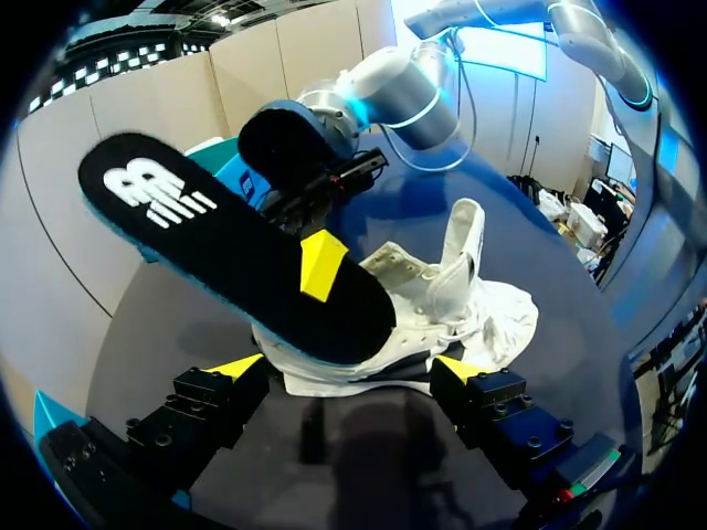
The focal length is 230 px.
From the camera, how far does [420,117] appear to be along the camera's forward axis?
220 millimetres

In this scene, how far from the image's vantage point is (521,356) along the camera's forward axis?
20.8cm

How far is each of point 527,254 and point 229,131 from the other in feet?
9.760

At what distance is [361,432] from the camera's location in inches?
7.25

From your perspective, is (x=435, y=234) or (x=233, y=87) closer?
(x=435, y=234)

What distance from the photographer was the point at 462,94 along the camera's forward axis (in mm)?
1423

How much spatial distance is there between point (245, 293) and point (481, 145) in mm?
2401

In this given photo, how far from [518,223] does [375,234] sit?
0.297 m

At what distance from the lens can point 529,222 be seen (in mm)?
373

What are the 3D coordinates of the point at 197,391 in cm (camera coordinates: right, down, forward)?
(-5.4, 4.3, 6.1)

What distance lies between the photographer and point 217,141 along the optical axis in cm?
156.5

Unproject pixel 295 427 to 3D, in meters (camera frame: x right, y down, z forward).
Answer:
(-0.055, 0.156, 0.190)

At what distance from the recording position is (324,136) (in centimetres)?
16.4

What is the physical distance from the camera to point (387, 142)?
72.6cm

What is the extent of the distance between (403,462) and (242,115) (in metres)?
2.893

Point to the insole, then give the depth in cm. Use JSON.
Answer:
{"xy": [211, 248], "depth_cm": 9.0}

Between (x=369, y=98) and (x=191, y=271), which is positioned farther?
(x=369, y=98)
